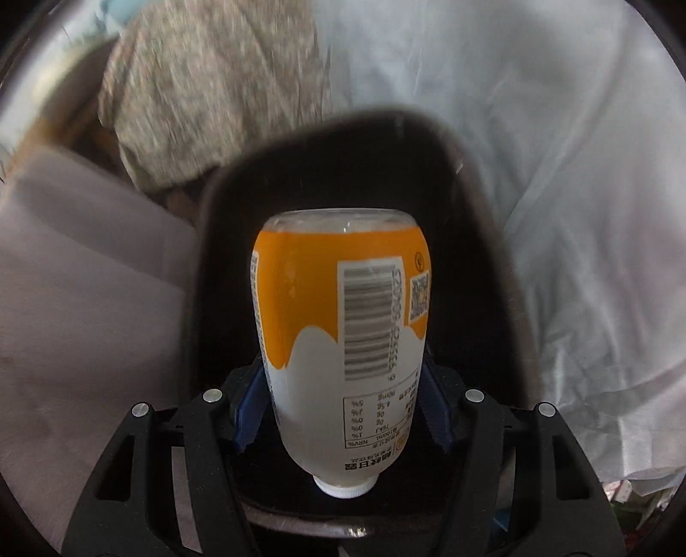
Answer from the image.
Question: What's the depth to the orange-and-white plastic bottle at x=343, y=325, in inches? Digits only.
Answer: 2.7

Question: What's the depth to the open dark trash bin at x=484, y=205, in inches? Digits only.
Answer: 5.1

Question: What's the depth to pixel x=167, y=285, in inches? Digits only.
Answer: 7.5

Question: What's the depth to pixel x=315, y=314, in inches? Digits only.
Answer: 2.7

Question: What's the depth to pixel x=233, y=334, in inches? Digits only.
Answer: 7.8

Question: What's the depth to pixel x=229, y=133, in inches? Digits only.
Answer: 21.3

